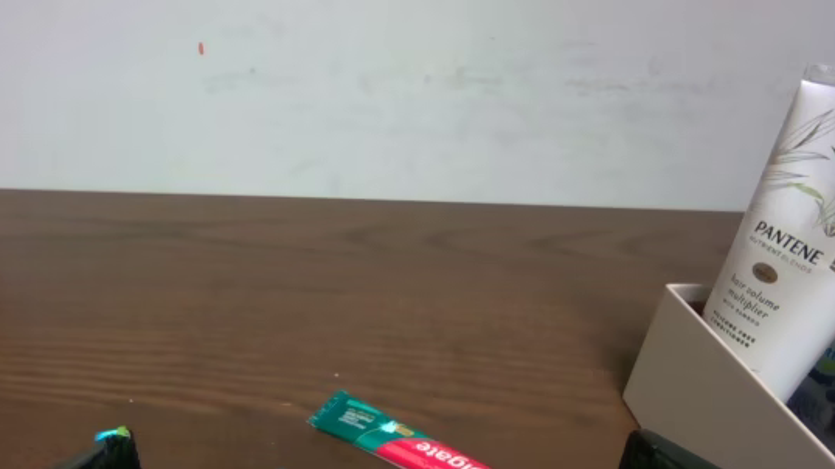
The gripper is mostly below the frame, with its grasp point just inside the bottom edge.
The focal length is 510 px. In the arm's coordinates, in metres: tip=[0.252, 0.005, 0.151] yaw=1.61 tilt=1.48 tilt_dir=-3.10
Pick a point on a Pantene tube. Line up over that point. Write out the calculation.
Pantene tube: pixel (800, 218)
Where the gripper would land: below the image
Error right in the image ~ 0.191 m
Error up in the image ~ 0.141 m
Image right, in the arm's axes = (cos(yaw), sin(yaw)) = (cos(1.61), sin(1.61)) = (-0.039, 0.999)
Image up, in the arm's axes = (-sin(yaw), cos(yaw)) = (-0.999, -0.039)
Move = error right * image right + error up * image up = 0.191 * (-0.039, 0.999) + 0.141 * (-0.999, -0.039) = (-0.148, 0.185) m
New position = tip + move = (0.252, 0.005) + (-0.148, 0.185) = (0.104, 0.190) m
Distance to move = sqrt((-0.148)**2 + 0.185**2) = 0.237 m
Lined up already (within 0.02 m)? 0.237 >= 0.02, so no
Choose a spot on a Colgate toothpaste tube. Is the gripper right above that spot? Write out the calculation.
Colgate toothpaste tube: pixel (430, 457)
Where the gripper would land: below the image
Error right in the image ~ 0.039 m
Error up in the image ~ 0.122 m
Image right, in the arm's axes = (cos(yaw), sin(yaw)) = (cos(1.61), sin(1.61)) = (-0.039, 0.999)
Image up, in the arm's axes = (-sin(yaw), cos(yaw)) = (-0.999, -0.039)
Move = error right * image right + error up * image up = 0.039 * (-0.039, 0.999) + 0.122 * (-0.999, -0.039) = (-0.123, 0.034) m
New position = tip + move = (0.252, 0.005) + (-0.123, 0.034) = (0.129, 0.039) m
Distance to move = sqrt((-0.123)**2 + 0.034**2) = 0.128 m
Lined up (within 0.02 m)? 0.128 >= 0.02, so no
